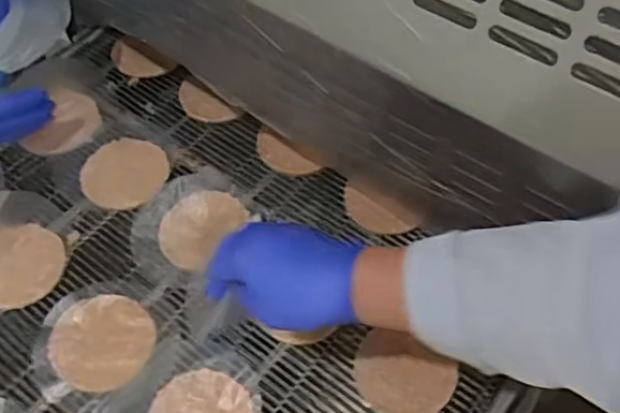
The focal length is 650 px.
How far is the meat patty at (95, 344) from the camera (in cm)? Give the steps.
Endpoints: (47, 341), (156, 341)
Physical size ~ 9.6 cm
Size in pixels = 156 - 47 = 109 px
Distance = focal length * physical size / size in pixels = 650 * 9.6 / 109 = 57.2 cm
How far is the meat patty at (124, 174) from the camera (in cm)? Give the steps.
Endpoints: (79, 174), (170, 174)
Physical size ~ 9.2 cm
Size in pixels = 170 - 79 = 91 px
Distance = focal length * physical size / size in pixels = 650 * 9.2 / 91 = 65.7 cm
